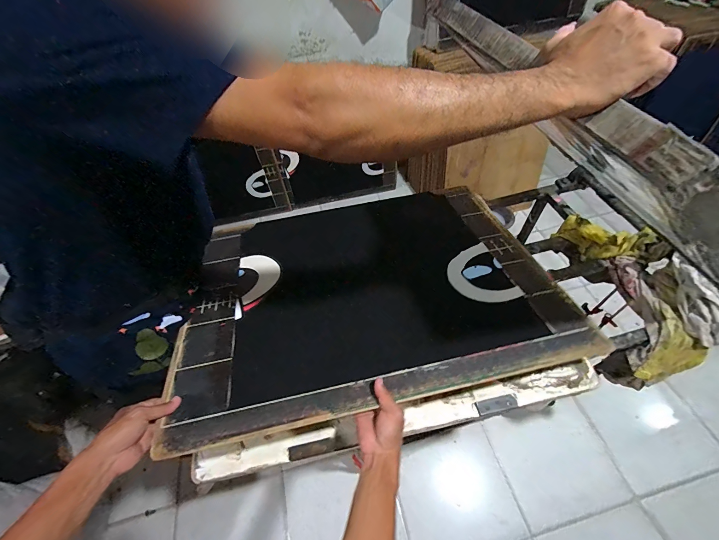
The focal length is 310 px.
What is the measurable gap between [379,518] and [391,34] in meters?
2.076

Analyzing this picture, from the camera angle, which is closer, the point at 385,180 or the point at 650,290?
the point at 650,290

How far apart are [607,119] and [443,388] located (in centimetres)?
41.7

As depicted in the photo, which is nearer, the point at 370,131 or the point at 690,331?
the point at 370,131

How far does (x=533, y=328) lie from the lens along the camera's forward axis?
1.990 feet

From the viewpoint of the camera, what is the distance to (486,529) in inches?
41.55

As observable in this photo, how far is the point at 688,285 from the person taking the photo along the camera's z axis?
2.125 ft

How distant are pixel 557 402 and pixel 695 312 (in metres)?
0.762

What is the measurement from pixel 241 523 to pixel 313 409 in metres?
1.022

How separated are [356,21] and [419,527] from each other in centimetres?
223.9

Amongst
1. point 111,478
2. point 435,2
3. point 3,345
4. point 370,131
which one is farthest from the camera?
point 3,345

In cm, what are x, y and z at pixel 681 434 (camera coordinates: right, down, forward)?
(125.4, 64.1, 120.4)

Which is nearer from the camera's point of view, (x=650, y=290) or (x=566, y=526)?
(x=650, y=290)

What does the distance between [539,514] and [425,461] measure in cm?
41.3

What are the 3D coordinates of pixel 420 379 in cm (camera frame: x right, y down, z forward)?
(10.5, 18.8, 52.8)

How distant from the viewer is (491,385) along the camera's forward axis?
62.2cm

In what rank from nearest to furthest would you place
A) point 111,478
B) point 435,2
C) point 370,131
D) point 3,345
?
1. point 370,131
2. point 111,478
3. point 435,2
4. point 3,345

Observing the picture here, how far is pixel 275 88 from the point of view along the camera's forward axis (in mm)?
283

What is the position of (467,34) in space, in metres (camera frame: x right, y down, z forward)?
(0.178, -0.387, 0.509)

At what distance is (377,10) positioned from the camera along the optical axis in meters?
1.484

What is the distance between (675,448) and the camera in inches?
46.73

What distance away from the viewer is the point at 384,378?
0.523 metres

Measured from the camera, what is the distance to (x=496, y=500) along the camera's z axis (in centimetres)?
108.8
